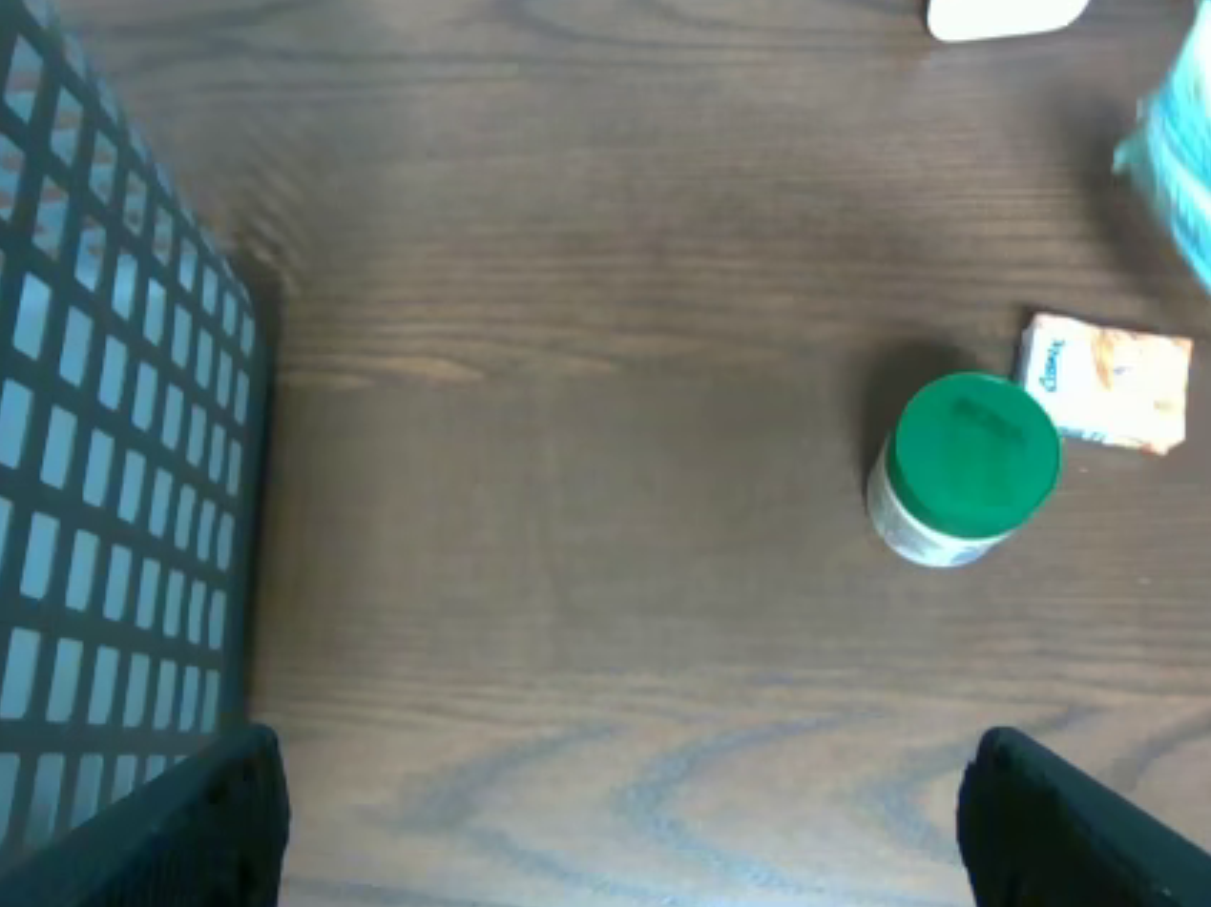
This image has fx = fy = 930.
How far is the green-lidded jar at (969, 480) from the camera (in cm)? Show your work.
Actual span ≈ 6.2 cm
Edge pixels: (903, 415), (1017, 528)
Span in the image = sqrt((1017 - 903)^2 + (528 - 415)^2) = 161 px
Distance = focal length * actual span / span in the image = 930 * 6.2 / 161 = 35.8 cm
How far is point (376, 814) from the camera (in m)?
0.433
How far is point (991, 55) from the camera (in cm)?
52.8
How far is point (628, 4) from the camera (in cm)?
56.4
